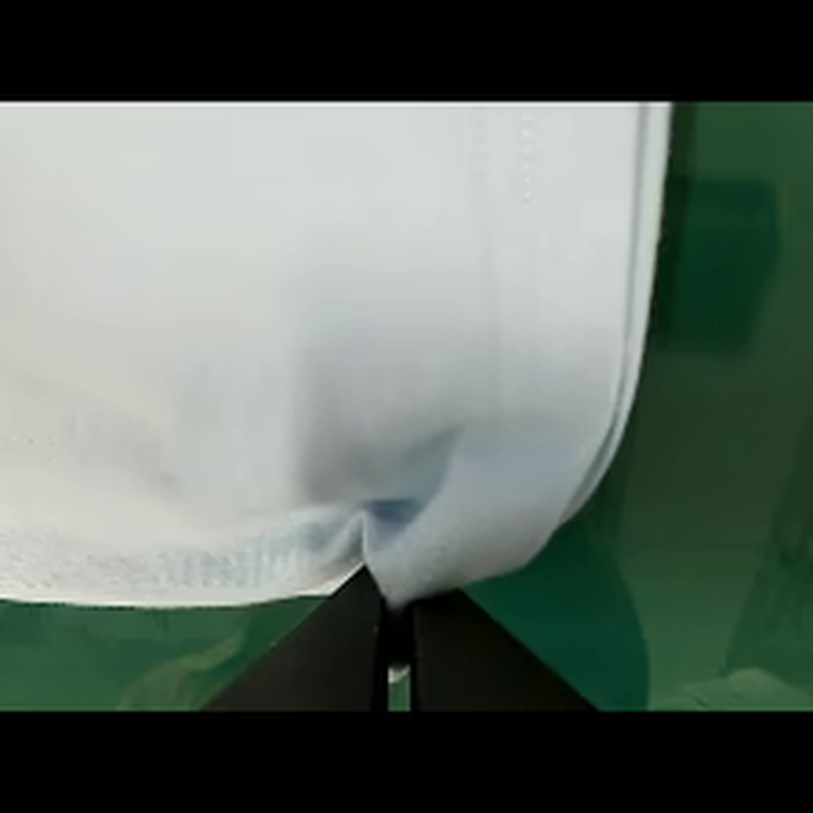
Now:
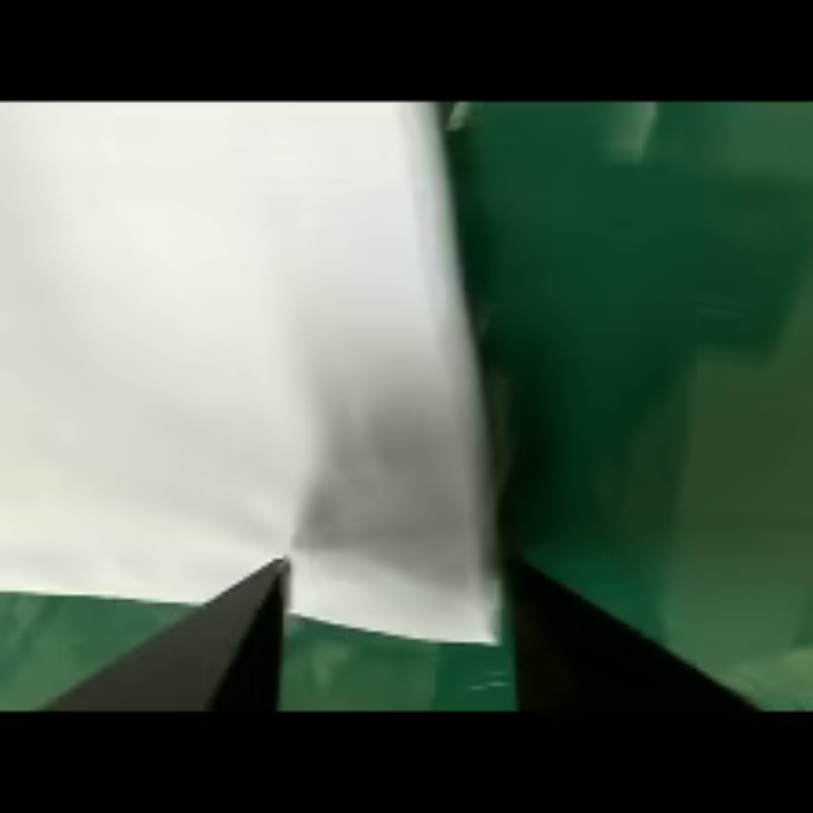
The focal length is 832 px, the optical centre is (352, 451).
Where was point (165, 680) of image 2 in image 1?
on the gripper
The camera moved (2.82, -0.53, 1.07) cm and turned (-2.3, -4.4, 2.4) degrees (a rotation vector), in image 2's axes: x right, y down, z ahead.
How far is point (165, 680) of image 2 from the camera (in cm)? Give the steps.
Same point in image 1: it moves with the camera, so can't triangulate
Depth by eye ~ 11.3 cm
